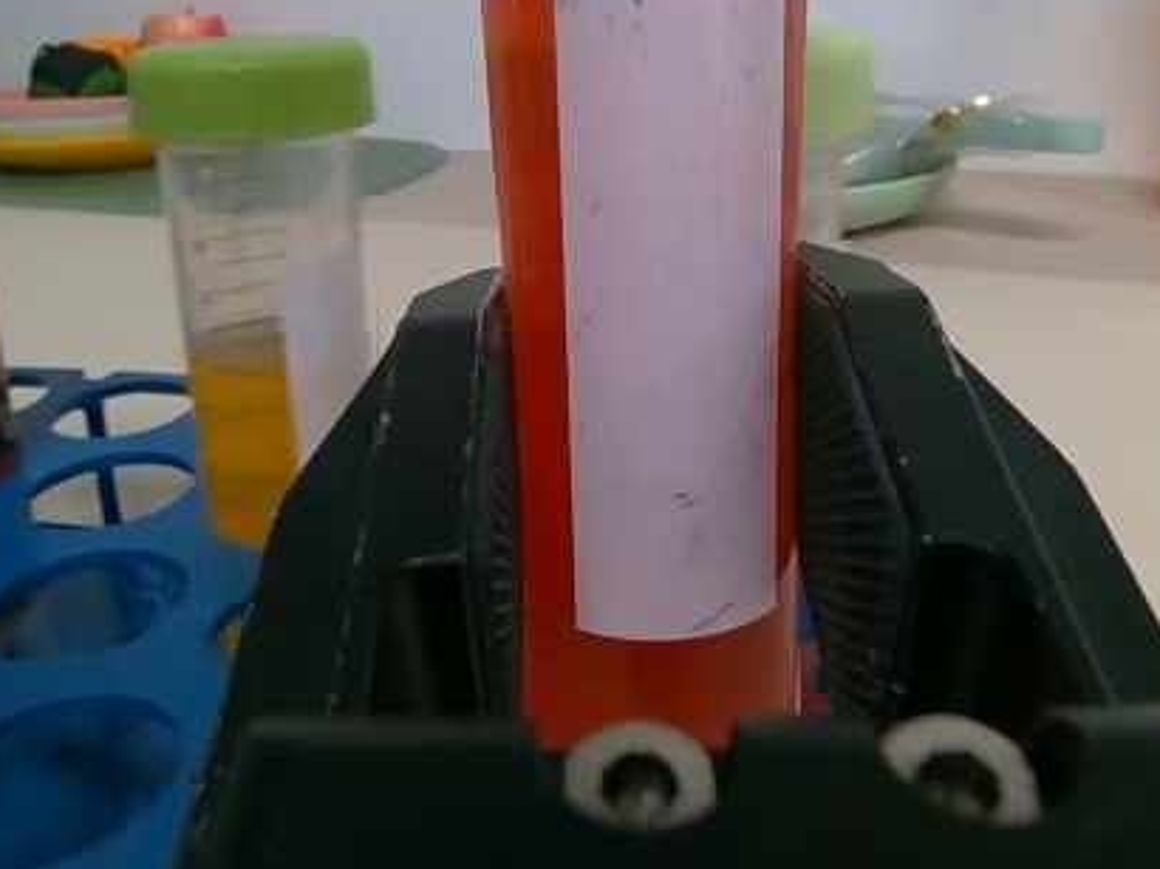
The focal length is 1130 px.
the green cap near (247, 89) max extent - 3.3 cm
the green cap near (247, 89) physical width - 1.4 cm
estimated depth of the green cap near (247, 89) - 14.8 cm
